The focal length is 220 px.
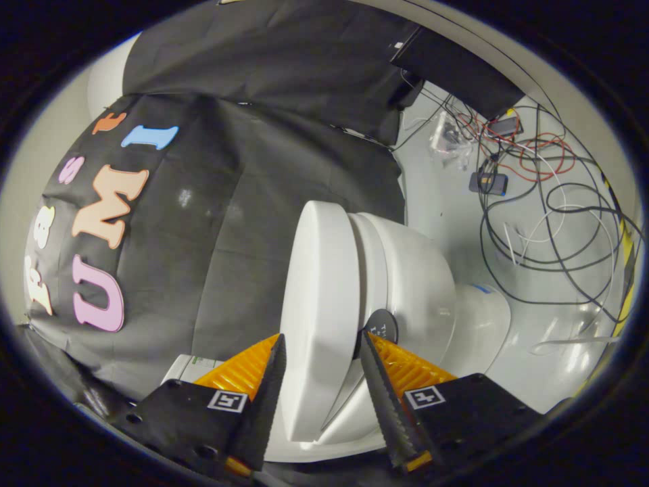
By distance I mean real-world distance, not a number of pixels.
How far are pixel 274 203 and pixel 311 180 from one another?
17.7cm

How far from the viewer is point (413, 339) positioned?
152mm

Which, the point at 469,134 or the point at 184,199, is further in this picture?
the point at 184,199

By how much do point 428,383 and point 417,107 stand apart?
3.535ft

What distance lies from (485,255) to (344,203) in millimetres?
544

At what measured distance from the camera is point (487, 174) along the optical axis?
1.317ft

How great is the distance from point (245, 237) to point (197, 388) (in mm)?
664

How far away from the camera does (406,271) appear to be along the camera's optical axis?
0.177 m

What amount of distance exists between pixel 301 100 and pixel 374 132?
392 mm

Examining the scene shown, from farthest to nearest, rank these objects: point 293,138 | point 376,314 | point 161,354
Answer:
1. point 293,138
2. point 161,354
3. point 376,314

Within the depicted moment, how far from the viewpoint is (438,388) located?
6.0 centimetres

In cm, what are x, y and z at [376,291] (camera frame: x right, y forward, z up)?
(4.2, 17.2, -4.5)

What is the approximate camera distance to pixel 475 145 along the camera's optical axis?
43.4cm

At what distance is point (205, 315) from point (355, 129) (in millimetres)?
1083

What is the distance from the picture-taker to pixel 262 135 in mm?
791

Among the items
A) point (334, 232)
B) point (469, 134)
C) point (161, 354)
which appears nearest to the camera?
point (334, 232)

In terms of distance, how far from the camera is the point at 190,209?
0.642 m

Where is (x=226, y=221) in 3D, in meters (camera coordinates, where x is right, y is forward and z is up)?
(-0.320, 0.676, 0.085)

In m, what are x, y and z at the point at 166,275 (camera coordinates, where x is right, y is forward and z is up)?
(-0.507, 0.573, -0.112)

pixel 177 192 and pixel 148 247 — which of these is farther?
pixel 177 192

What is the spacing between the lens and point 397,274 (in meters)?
0.176

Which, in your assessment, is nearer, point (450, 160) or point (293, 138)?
point (450, 160)

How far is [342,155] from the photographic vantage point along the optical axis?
874mm
